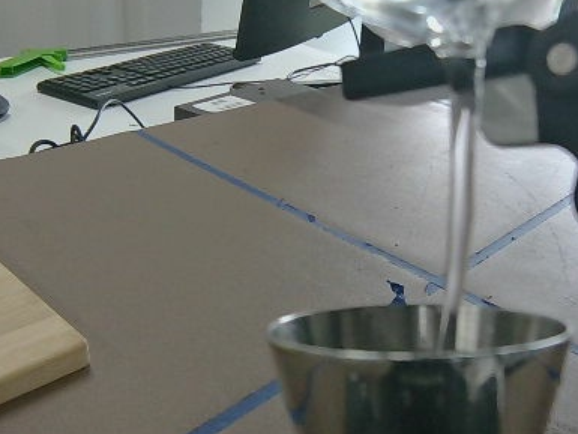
Of the shiny jigger at (x=418, y=427) and the surface at (x=186, y=301), the one sitting further away is the surface at (x=186, y=301).
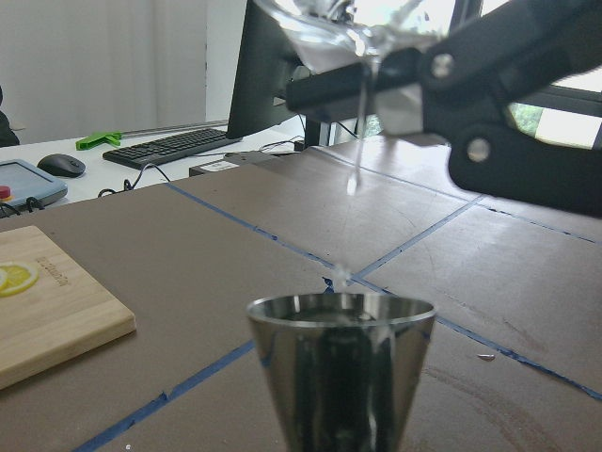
Of the surface at (x=537, y=284) and the surface at (x=256, y=410), the one sitting further away is the surface at (x=537, y=284).
